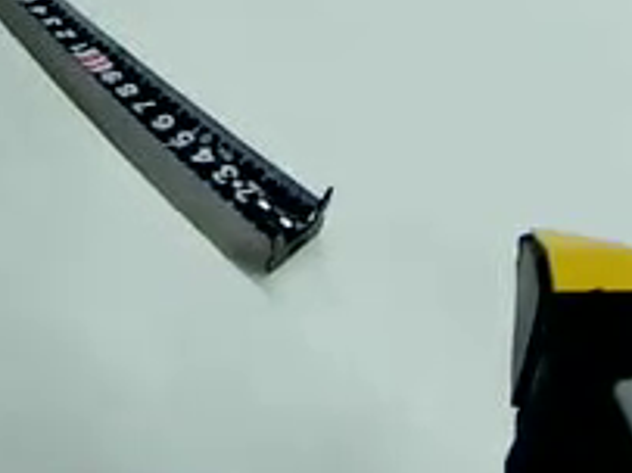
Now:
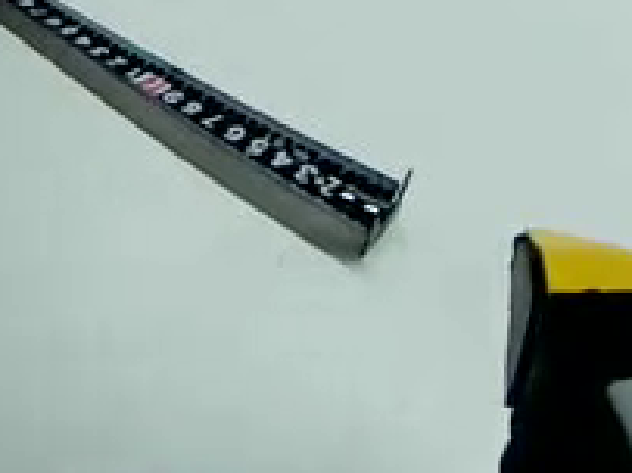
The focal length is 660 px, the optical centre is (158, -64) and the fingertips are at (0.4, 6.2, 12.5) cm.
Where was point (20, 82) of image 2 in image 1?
out of view
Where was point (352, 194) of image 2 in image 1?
[268, 203]
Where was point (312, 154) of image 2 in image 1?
[237, 154]
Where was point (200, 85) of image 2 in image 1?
[140, 67]
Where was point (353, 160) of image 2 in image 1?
[276, 167]
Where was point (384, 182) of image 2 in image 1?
[303, 195]
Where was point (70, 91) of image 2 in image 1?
[20, 59]
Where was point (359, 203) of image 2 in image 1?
[274, 215]
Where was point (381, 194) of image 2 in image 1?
[298, 208]
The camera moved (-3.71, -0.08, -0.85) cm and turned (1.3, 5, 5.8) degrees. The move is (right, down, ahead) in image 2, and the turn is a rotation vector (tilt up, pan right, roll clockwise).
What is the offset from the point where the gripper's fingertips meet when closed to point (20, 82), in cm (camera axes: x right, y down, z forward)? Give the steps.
In image 1: out of view, so can't triangulate
Depth by eye ≈ 26.7 cm
Right of the camera ≈ -5.8 cm
Down from the camera ≈ 6.1 cm
From the fingertips = (right, down, depth) − fingertips = (-5.8, 6.1, 26.7) − (0.4, 6.2, 12.5) = (-6.2, -0.1, 14.2) cm
If I closed now, would that point be between the fingertips? no
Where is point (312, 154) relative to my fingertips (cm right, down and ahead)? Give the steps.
In image 1: (237, 154)
Lens distortion: large, but it mostly cancels out here
Corrected for the turn = (237, 154) rotated by (-1.3, -5, -5.8) degrees = (202, 163)
Parallax in x = 202 − 312 = -110 px
Pixels from centre = 202 − 158 = 44 px
Depth = (focal length × move right − pixels from centre × move ahead) / parallax = (660 × (-3.71) − 44 × (-0.85)) / (-110) = (-2448.6 − (-37.4)) / (-110) = -2411.2 / (-110) = 21.9 cm
Right of the camera ≈ 5.4 cm
Down from the camera ≈ 7.7 cm
From the fingertips = (right, down, depth) − fingertips = (5.4, 7.7, 21.9) − (0.4, 6.2, 12.5) = (5.0, 1.5, 9.4) cm
If I closed now, would that point be between the fingertips? no
